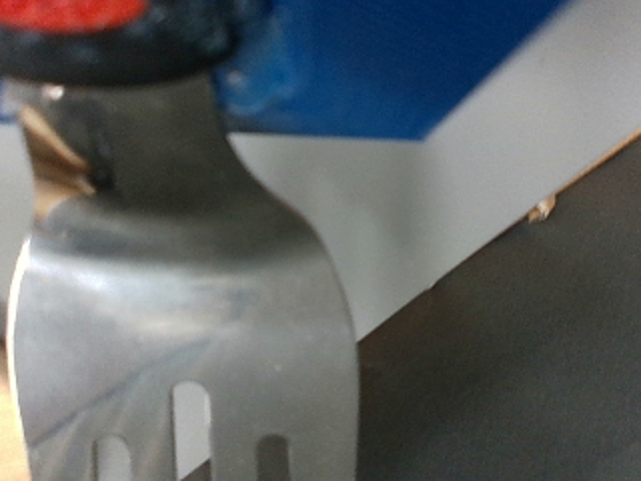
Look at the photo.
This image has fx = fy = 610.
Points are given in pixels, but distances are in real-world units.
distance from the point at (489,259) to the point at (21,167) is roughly thirty-four centimetres
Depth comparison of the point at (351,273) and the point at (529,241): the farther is the point at (529,241).
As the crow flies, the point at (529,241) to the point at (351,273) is twenty-eight centimetres.
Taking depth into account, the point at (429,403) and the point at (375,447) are four centimetres apart.
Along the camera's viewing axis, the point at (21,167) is fourteen centimetres out.
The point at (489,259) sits forty-two centimetres from the camera.
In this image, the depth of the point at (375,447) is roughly thirty-five centimetres.
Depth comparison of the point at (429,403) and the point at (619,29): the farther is the point at (429,403).
